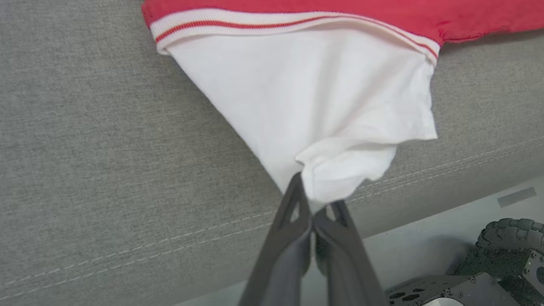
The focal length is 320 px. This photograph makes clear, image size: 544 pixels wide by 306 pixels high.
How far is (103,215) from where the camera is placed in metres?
0.171

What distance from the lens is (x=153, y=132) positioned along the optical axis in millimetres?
179

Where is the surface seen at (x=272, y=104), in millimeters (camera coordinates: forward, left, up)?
(151, 0, 23)

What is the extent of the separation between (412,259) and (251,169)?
1.572ft

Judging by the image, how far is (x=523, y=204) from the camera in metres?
0.631

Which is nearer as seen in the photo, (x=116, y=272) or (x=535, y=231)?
(x=116, y=272)

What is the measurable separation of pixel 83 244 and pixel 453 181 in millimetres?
260

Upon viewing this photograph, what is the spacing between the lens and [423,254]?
54.5 centimetres

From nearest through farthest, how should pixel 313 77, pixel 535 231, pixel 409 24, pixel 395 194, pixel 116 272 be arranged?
pixel 313 77
pixel 116 272
pixel 409 24
pixel 395 194
pixel 535 231

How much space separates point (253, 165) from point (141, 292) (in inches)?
3.78

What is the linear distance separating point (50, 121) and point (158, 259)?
9.1 cm

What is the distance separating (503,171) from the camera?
26.4cm

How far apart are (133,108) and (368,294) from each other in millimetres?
159

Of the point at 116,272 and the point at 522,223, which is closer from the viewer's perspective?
the point at 116,272

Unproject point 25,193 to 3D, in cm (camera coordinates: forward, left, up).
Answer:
(16.2, 12.1, -2.0)

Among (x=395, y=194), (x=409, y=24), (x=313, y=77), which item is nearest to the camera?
(x=313, y=77)

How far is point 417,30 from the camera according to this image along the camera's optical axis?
201 millimetres

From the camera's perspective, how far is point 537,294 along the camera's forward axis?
16.13 inches

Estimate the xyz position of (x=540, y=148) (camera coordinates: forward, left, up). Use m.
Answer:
(0.270, -0.252, 0.004)

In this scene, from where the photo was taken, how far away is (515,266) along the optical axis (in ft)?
1.422

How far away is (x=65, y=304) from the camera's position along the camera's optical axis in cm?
17.1

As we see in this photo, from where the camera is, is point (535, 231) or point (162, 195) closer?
point (162, 195)
